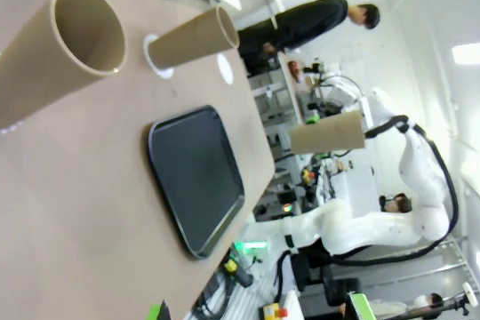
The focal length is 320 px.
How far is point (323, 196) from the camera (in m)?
2.589
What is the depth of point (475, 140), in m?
2.991
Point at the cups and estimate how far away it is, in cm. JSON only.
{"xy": [49, 57], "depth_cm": 18.9}
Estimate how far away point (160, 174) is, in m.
0.519
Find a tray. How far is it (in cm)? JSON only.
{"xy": [196, 177], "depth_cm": 65.1}
